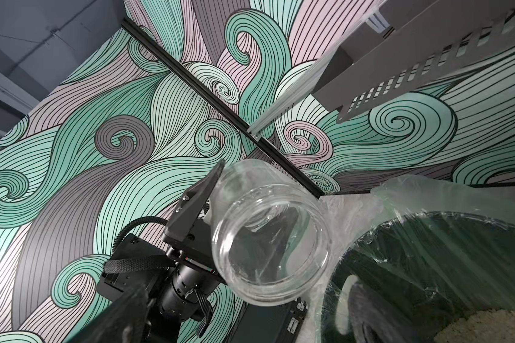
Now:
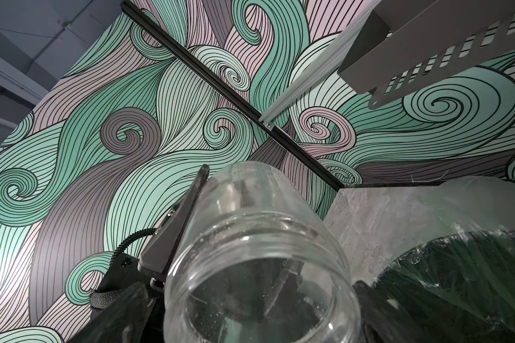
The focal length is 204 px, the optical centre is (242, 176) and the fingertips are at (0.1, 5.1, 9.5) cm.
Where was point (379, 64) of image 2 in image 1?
[344, 88]
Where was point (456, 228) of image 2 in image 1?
[396, 213]
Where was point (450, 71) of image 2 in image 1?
[390, 97]
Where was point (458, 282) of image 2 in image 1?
[402, 258]
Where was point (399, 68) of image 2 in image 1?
[358, 91]
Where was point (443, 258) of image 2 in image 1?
[389, 238]
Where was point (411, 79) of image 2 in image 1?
[365, 102]
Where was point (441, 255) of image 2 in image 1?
[388, 236]
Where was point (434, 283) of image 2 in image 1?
[383, 259]
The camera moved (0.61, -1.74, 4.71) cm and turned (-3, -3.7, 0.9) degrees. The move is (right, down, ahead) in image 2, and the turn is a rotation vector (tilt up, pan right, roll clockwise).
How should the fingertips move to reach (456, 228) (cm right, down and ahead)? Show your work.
Same point in image 1: (396, 213)
Lens distortion: small
Without the rotation = (396, 213) rotated by (3, 3.7, -0.9) degrees = (417, 201)
Disparity in x = 417 − 456 = -39 px
Pixels from centre = 417 − 242 = 175 px
Depth = (focal length × move right − pixels from centre × move ahead) / disparity = (204 × 0.61 − 175 × 4.71) / (-39) = (124.44 − 824.25) / (-39) = -699.81 / (-39) = 17.9 cm
Right of the camera ≈ 18.8 cm
Down from the camera ≈ 4.3 cm
From the fingertips = (right, down, depth) − fingertips = (18.8, 4.3, 17.9) − (0.1, 5.1, 9.5) = (18.7, -0.8, 8.4) cm
Would the fingertips close on that exact spot? no
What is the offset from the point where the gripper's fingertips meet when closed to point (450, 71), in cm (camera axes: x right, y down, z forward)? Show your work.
Same point in image 1: (390, 97)
Lens distortion: small
Without the rotation = (390, 97) rotated by (3, 3.7, -0.9) degrees = (413, 77)
Disparity in x = 413 − 450 = -37 px
Pixels from centre = 413 − 242 = 171 px
Depth = (focal length × move right − pixels from centre × move ahead) / disparity = (204 × 0.61 − 171 × 4.71) / (-37) = (124.44 − 805.41) / (-37) = -680.97 / (-37) = 18.4 cm
Right of the camera ≈ 18.8 cm
Down from the camera ≈ -8.9 cm
From the fingertips = (right, down, depth) − fingertips = (18.8, -8.9, 18.4) − (0.1, 5.1, 9.5) = (18.7, -14.0, 8.9) cm
Would the fingertips close on that exact spot? no
